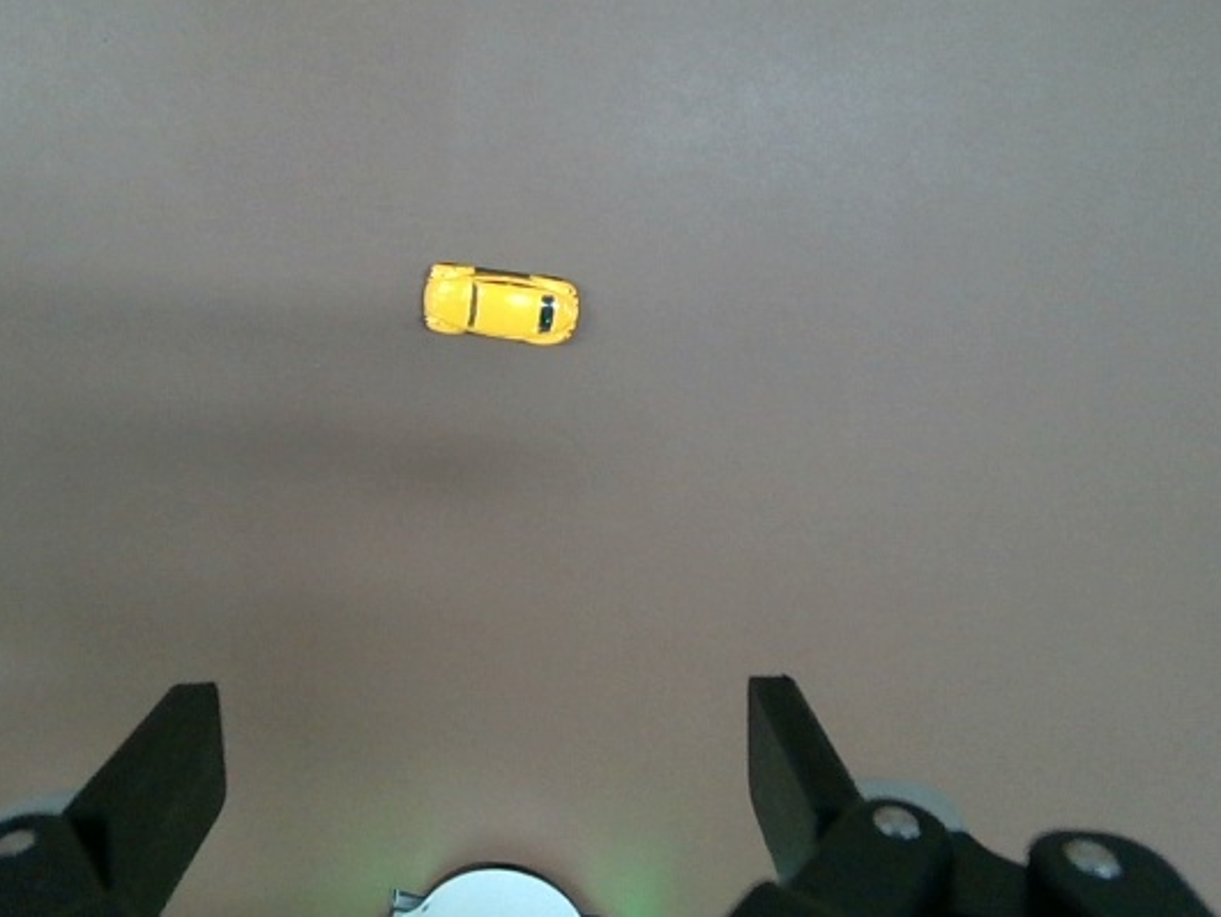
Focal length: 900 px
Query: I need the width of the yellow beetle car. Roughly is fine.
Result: Roughly 4 centimetres.
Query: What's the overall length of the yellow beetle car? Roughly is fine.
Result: Roughly 11 centimetres.
